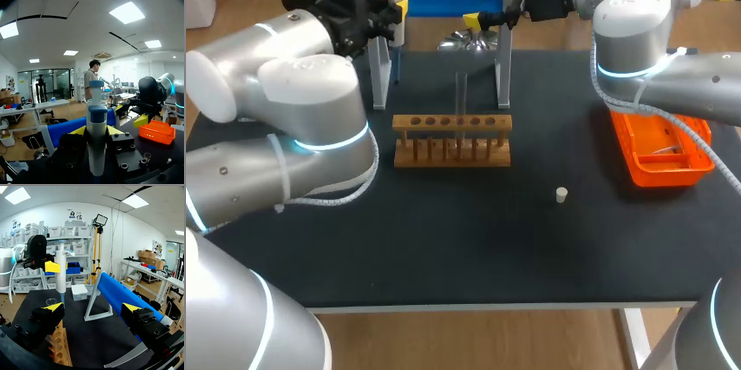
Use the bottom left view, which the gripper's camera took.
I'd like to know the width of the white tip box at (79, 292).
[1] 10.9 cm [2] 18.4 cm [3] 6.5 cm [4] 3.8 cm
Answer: 1
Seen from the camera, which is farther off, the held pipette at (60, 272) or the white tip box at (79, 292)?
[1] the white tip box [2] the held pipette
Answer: 1
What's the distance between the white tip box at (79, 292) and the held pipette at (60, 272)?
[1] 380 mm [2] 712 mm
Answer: 1
